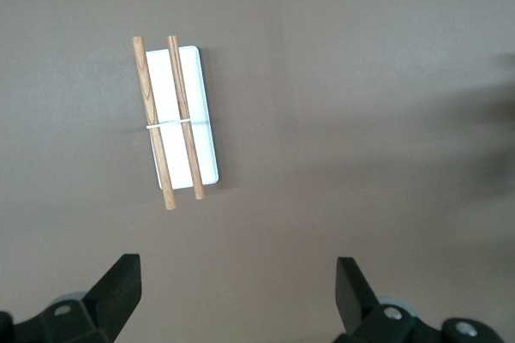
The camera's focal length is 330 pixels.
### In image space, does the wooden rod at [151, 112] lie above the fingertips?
Yes.

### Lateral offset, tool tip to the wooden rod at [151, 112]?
13.8 cm left.

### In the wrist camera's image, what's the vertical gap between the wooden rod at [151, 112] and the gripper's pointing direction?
8.8 cm up.

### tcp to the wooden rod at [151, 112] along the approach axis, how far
29.6 cm.

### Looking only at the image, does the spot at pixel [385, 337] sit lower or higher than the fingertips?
Lower.

